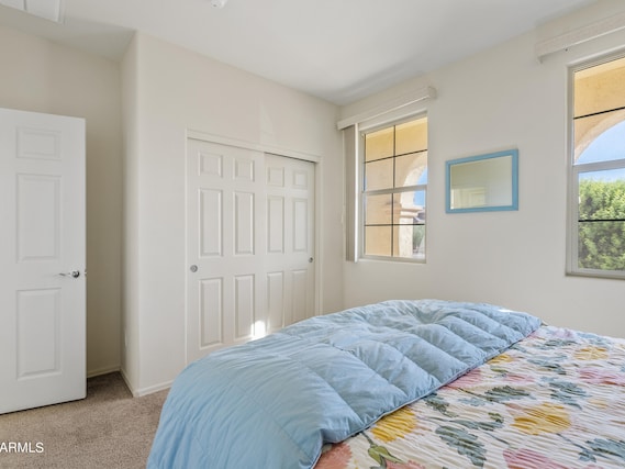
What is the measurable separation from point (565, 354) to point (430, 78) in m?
2.50

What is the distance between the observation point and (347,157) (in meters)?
3.72

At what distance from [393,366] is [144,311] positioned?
6.69 feet

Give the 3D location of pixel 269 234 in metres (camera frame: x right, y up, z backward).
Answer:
(-0.42, 0.00, -3.28)

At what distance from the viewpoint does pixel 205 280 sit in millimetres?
2823

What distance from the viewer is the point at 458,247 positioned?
110 inches

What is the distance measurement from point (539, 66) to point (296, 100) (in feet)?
6.76

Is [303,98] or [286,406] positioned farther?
[303,98]

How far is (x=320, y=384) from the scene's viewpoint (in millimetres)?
883

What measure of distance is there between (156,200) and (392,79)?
2.35 meters

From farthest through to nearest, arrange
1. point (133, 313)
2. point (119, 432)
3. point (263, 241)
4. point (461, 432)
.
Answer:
1. point (263, 241)
2. point (133, 313)
3. point (119, 432)
4. point (461, 432)

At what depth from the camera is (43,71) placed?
2563 millimetres

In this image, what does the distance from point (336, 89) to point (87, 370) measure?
3.36 m

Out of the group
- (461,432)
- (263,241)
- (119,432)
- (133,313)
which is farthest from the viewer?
(263,241)

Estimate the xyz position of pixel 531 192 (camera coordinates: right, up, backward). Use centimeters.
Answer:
(156, 30, -238)

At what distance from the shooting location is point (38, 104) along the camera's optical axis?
2.55m

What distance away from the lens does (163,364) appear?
2525 mm

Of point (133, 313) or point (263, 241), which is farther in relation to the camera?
point (263, 241)

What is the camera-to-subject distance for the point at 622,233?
208 cm

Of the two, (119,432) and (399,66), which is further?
(399,66)

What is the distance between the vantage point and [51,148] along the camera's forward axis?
7.48 ft

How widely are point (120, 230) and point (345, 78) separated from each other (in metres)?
2.42

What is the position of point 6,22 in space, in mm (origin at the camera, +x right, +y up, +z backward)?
(-2143, 1483, -2385)
